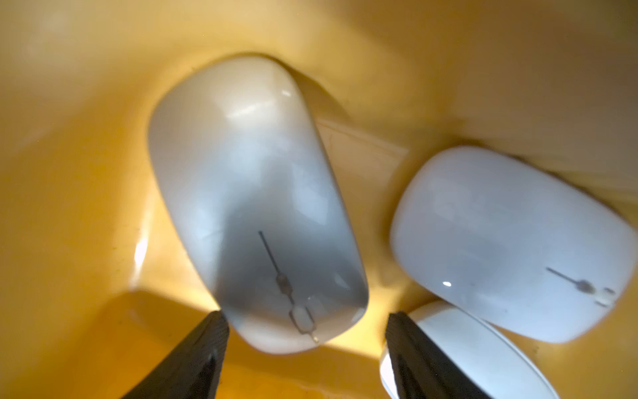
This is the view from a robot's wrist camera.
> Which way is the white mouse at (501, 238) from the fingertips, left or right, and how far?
Right: 70 mm.
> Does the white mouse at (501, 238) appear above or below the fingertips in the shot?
Above.
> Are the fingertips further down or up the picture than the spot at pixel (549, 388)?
Up.
